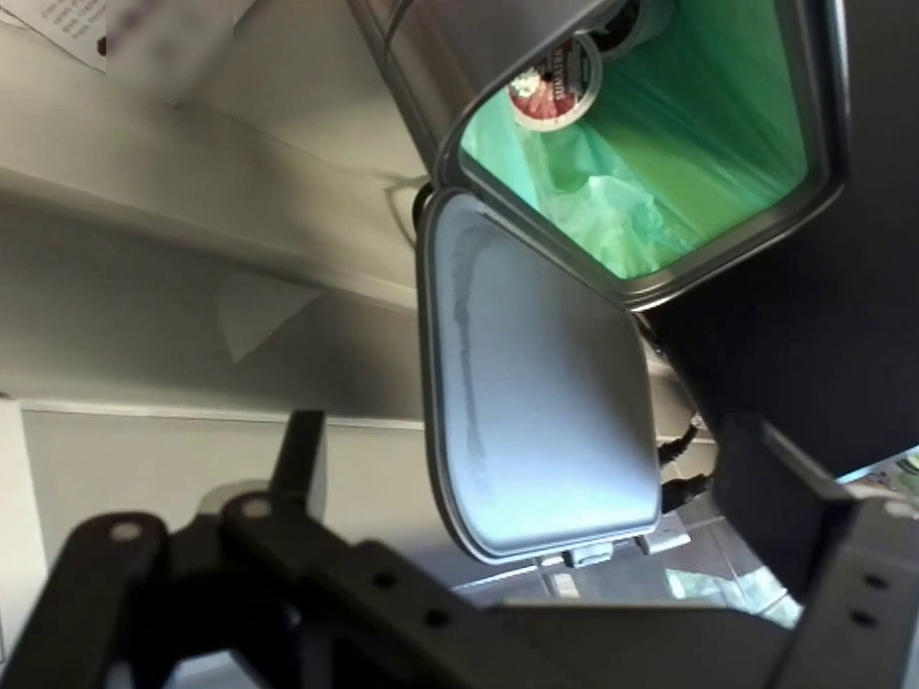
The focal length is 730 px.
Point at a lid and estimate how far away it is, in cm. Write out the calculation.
Position in the image: (537, 378)
Opposite edges: (519, 234), (553, 551)
Size in pixels = sqrt((553 - 519)^2 + (551 - 234)^2) = 319 px
Real size ≈ 10.9 cm
Distance from the camera = focal length * real size / size in pixels = 730 * 10.9 / 319 = 24.9 cm
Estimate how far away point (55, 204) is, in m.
0.318
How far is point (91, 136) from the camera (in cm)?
34.8
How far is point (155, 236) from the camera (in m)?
0.357
